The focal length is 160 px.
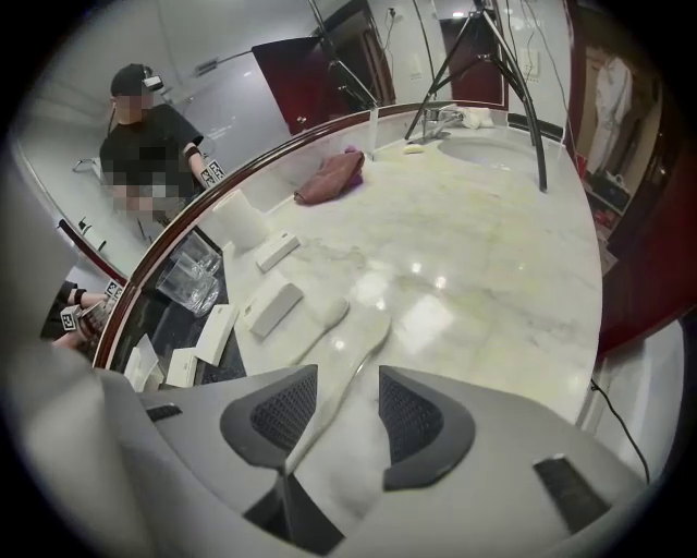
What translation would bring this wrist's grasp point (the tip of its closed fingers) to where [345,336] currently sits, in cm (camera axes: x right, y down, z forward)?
(0.3, -0.4, 4.1)

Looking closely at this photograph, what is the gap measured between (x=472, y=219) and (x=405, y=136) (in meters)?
0.566

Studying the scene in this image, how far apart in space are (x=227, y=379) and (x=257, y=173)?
0.414 meters

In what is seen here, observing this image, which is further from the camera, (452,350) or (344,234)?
(344,234)

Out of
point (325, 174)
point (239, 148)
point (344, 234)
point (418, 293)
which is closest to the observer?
point (418, 293)

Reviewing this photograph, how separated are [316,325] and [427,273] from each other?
0.126m

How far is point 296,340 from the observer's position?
6.22 inches

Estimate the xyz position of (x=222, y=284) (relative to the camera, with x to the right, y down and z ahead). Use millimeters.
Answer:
(-239, 4, 264)

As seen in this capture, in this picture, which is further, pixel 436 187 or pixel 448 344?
pixel 436 187

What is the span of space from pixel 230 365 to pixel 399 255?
24.2 centimetres

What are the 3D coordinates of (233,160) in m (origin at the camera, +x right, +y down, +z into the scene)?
(-1.508, -1.585, 1.572)

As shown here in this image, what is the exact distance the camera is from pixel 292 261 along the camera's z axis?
0.772 feet

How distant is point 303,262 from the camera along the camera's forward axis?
22.6 centimetres

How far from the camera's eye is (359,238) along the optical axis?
22.1cm

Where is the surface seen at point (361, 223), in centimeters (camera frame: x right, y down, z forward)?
(1.7, -8.9, 23.9)

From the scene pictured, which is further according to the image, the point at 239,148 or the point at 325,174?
the point at 239,148

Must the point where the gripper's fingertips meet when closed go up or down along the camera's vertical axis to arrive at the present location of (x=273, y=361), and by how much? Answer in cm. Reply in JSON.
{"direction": "down", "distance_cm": 2.8}

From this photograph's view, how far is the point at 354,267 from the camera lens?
192 mm

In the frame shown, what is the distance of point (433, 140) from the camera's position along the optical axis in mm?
434

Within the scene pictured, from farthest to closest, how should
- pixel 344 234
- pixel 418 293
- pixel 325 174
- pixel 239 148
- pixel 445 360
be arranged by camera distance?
1. pixel 239 148
2. pixel 325 174
3. pixel 344 234
4. pixel 418 293
5. pixel 445 360

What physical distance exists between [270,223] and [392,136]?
20.78 inches

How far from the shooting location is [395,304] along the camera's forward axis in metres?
0.151

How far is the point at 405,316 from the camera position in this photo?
14.1cm

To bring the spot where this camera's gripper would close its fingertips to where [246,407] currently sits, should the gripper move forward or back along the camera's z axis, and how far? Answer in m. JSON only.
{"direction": "back", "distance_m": 0.061}

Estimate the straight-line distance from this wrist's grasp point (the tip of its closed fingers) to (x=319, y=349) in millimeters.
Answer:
46

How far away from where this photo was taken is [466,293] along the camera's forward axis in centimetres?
13.5

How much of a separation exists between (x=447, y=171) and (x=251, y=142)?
253.7cm
